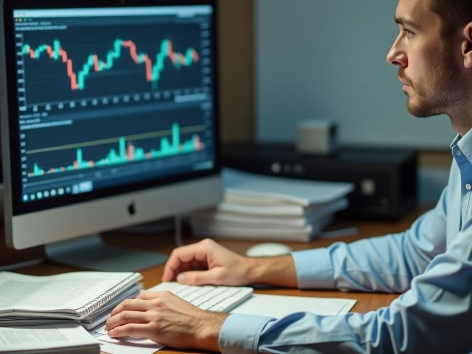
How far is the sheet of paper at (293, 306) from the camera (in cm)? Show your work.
Endpoints: (239, 304), (351, 310)
Actual size ≈ 20.2 cm
Size in the image = √((351 − 239)² + (310 − 304)²) = 112 px
Focal length ≈ 790 px
Depth = focal length × actual size / size in the image = 790 × 20.2 / 112 = 142.5 cm
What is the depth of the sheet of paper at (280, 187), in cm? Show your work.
Endpoints: (222, 180), (347, 195)
Actual size ≈ 31.6 cm
Size in the image = √((347 − 222)² + (195 − 180)²) = 126 px
Depth = focal length × actual size / size in the image = 790 × 31.6 / 126 = 198.1 cm
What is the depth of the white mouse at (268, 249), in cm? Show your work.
Endpoints: (245, 252), (291, 250)
Actual size ≈ 9.9 cm
Size in the image = √((291 − 245)² + (252 − 250)²) = 46 px
Depth = focal length × actual size / size in the image = 790 × 9.9 / 46 = 170.0 cm
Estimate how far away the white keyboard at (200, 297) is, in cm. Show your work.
Endpoints: (147, 289), (251, 296)
Actual size ≈ 19.1 cm
Size in the image = √((251 − 147)² + (296 − 289)²) = 104 px
Depth = focal length × actual size / size in the image = 790 × 19.1 / 104 = 145.1 cm
